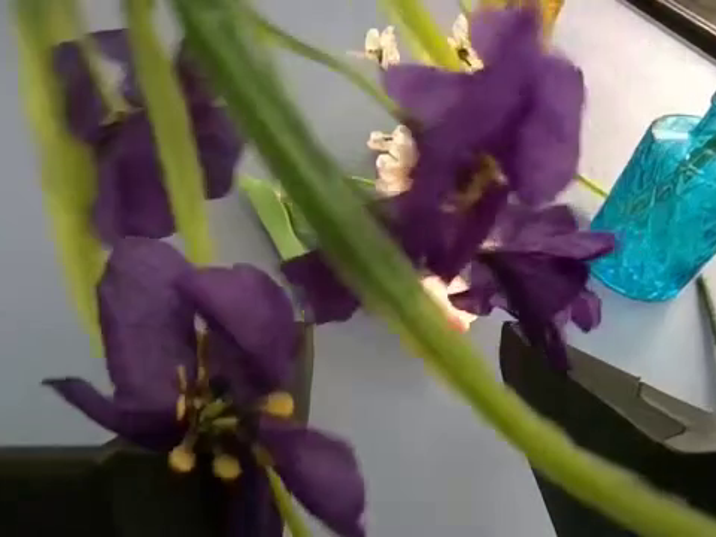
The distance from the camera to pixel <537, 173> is 4 in.
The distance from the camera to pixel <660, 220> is 9 in.
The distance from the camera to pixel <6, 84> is 14 in.
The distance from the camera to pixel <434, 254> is 4 in.
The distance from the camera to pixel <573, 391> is 3 in.
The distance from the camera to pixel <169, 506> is 2 in.
